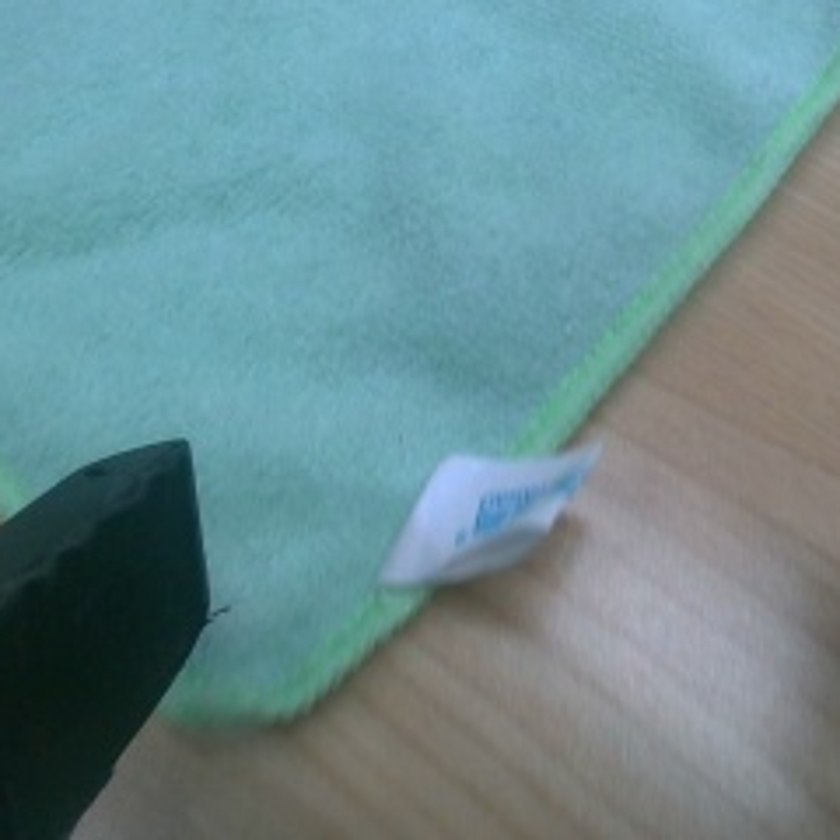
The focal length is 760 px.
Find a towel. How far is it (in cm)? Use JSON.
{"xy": [309, 236], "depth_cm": 14.7}
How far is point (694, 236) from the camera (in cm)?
14.5
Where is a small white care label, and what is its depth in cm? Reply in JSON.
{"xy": [488, 505], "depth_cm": 12.2}
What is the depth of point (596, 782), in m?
0.104
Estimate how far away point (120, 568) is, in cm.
7.0
